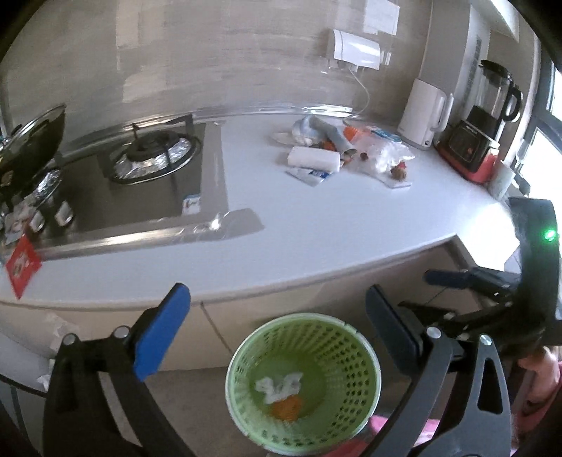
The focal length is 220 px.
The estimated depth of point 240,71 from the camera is 52.0 centimetres.
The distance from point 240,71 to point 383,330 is 69.8 centimetres.
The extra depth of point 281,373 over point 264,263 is 20.3 centimetres.
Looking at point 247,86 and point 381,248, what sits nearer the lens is point 381,248.
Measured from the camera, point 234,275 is 24.3 centimetres away.
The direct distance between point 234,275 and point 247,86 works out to 59.1 centimetres.
